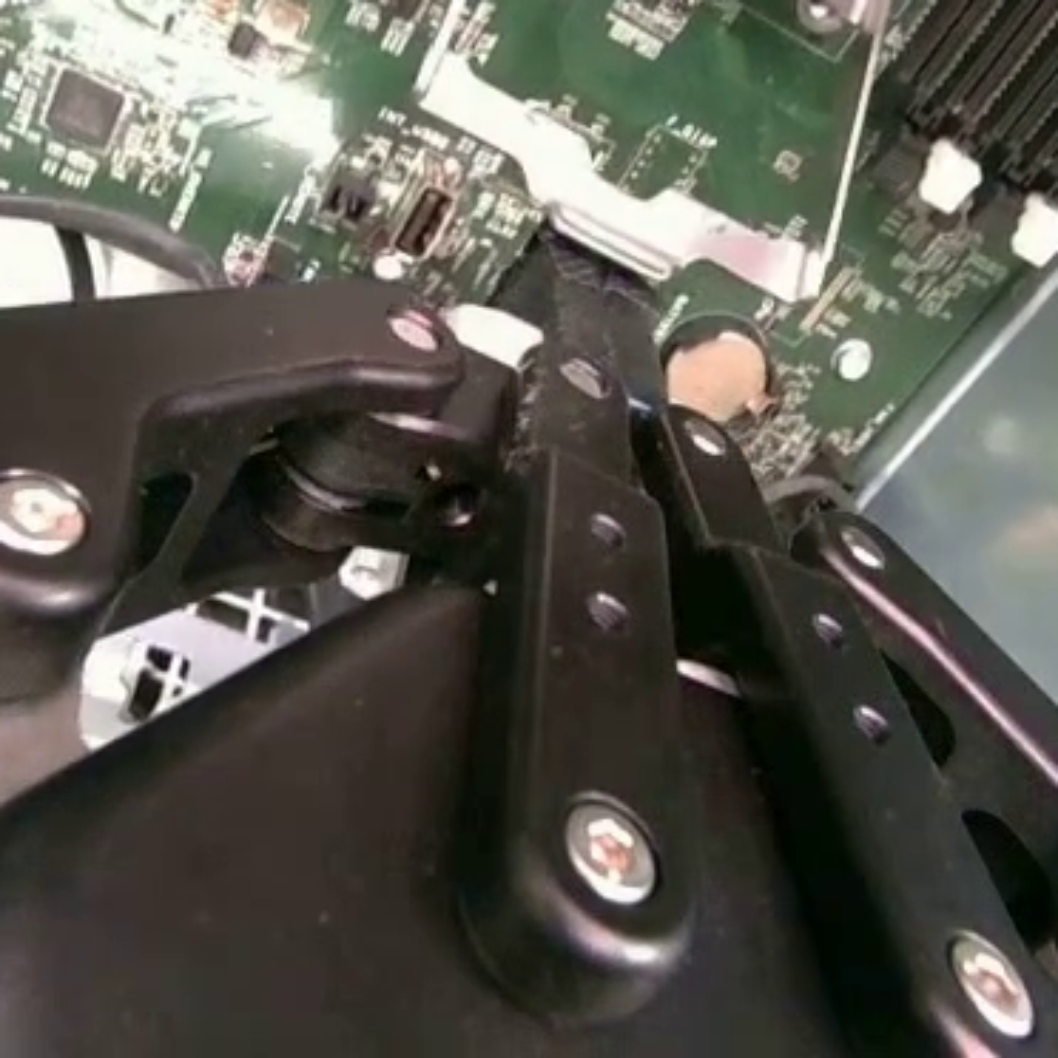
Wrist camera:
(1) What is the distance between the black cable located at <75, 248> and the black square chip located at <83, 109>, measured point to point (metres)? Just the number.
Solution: 0.028
